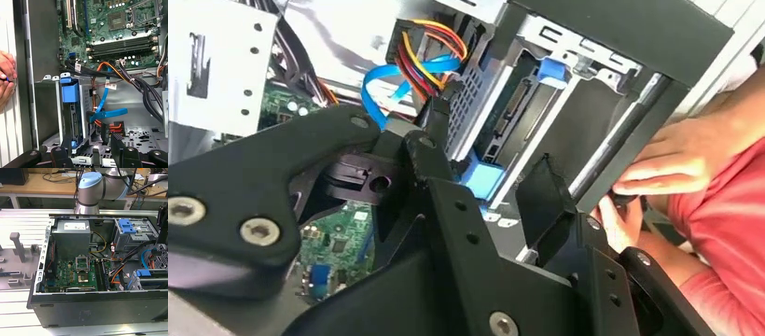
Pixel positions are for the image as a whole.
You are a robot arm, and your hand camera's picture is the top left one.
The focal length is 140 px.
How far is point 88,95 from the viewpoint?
27.0 cm

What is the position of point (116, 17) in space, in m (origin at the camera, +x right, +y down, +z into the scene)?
(0.078, -0.161, 0.336)

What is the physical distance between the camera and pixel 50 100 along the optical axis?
32.0 centimetres

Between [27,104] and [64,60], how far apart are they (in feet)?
0.604

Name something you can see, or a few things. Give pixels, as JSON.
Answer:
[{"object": "blue data cable", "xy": [106, 113]}]

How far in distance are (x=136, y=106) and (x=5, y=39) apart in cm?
46.5

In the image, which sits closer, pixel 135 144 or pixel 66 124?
pixel 66 124

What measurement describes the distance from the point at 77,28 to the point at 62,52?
91mm

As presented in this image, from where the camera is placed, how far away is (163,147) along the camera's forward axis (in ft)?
0.747

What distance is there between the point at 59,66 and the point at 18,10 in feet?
0.531

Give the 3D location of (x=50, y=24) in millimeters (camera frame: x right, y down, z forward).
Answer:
(-82, -147, 345)

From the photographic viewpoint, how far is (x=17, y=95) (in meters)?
0.451

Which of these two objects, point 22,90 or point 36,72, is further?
point 36,72

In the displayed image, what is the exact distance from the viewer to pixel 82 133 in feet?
0.762

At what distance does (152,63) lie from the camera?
31.5cm

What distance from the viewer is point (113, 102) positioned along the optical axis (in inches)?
14.08

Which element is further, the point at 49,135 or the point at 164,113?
the point at 49,135

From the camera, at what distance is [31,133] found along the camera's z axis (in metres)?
0.228
